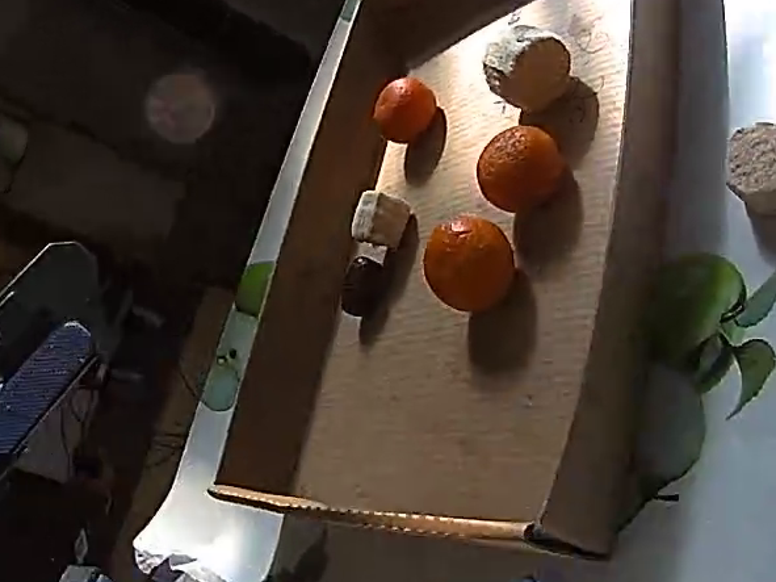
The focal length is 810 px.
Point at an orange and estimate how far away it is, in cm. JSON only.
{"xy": [464, 256], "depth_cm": 28.0}
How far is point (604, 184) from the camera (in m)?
0.268
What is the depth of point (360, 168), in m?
0.420
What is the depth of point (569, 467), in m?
0.204
